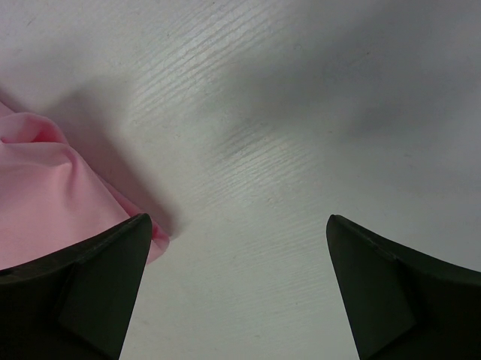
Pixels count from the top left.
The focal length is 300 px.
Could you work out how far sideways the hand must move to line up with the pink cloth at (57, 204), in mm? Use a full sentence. Compared with the fingertips, the pink cloth at (57, 204) sits off to the side by 124 mm left.
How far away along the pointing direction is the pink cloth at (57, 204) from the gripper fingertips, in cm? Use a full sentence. In the gripper's forward direction, the gap from the tips to the pink cloth at (57, 204) measures 3.7 cm.
